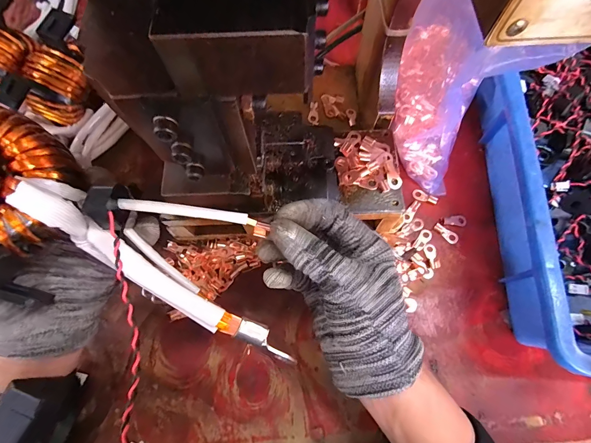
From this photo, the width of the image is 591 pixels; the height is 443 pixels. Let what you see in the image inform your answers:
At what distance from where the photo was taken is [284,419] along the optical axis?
26.6 centimetres

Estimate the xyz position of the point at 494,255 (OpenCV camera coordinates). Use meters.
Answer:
(0.196, 0.034, 0.311)

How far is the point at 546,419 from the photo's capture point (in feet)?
0.860

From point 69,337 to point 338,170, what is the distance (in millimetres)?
238

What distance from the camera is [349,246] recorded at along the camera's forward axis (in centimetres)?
21.1

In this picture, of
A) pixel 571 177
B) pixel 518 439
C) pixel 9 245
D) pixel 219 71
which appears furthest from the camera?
pixel 571 177

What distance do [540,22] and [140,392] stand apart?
1.193ft

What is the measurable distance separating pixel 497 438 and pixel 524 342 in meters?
0.082

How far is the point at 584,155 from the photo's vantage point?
31.8 cm

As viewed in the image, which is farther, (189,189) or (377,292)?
(189,189)

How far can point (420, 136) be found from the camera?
0.329 m

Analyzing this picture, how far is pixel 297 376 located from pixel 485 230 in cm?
23.2

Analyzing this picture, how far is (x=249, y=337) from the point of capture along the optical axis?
0.214 m

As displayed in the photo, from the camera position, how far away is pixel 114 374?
281mm

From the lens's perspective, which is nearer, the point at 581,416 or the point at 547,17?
the point at 547,17

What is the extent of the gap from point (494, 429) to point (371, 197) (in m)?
0.216

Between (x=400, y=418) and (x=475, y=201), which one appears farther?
(x=475, y=201)

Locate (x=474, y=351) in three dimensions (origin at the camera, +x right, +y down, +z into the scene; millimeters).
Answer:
(159, 116, 281)

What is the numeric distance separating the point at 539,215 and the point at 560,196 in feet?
0.364

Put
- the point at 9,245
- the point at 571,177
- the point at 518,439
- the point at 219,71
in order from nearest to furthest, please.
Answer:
the point at 219,71 < the point at 9,245 < the point at 518,439 < the point at 571,177

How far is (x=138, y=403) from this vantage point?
0.272 meters

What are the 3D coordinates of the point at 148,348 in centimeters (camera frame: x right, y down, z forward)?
(-13.3, 11.5, 28.6)

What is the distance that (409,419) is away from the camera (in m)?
0.185
